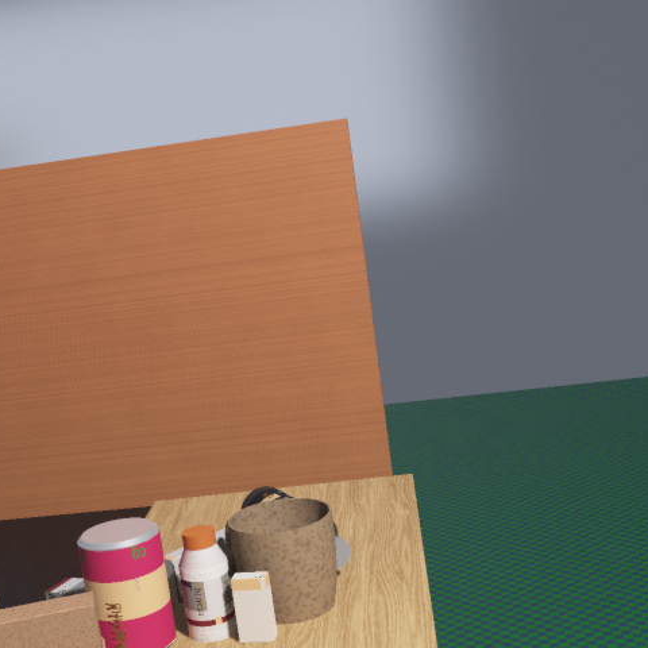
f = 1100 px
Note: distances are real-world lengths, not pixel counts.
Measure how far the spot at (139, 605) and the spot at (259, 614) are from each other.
4 in
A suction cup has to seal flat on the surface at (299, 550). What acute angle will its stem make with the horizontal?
1°
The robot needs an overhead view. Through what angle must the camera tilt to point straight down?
81°
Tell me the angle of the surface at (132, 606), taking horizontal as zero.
90°
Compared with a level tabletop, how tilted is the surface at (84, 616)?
90°
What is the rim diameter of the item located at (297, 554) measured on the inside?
4 in
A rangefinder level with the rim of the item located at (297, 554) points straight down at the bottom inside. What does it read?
3 in
